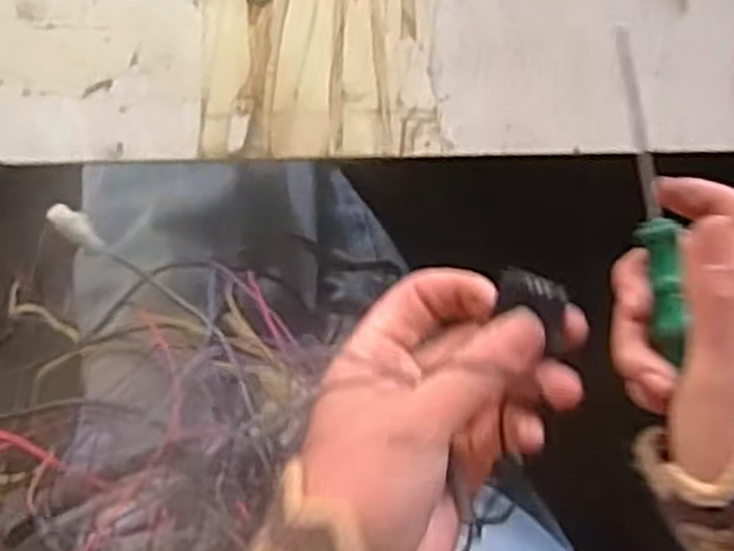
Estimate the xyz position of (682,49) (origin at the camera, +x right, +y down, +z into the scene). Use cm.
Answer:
(15.4, -11.0, 42.0)

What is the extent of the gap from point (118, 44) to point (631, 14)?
24.1 centimetres

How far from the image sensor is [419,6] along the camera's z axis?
431 millimetres

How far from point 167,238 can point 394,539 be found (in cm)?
30.3

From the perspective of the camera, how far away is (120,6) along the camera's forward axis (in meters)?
0.448

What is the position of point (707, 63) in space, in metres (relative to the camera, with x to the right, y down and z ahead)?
(0.166, -0.104, 0.418)

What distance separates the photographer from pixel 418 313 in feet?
1.159

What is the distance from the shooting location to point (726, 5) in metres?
0.415

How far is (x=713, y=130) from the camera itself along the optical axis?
1.367 feet

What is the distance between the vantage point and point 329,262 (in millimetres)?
626

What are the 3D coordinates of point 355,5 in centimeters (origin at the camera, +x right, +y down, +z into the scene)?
(-0.3, -12.8, 43.4)

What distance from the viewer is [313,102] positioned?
0.435 meters

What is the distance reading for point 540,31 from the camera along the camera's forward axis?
427mm

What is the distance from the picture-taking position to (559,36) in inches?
16.77

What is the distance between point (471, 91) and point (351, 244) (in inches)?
9.16
